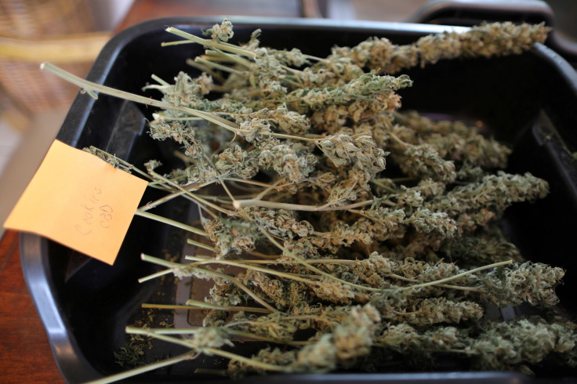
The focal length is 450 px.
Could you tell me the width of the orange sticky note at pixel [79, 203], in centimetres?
7.6 centimetres
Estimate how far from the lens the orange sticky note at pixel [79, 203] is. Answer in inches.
11.9 inches
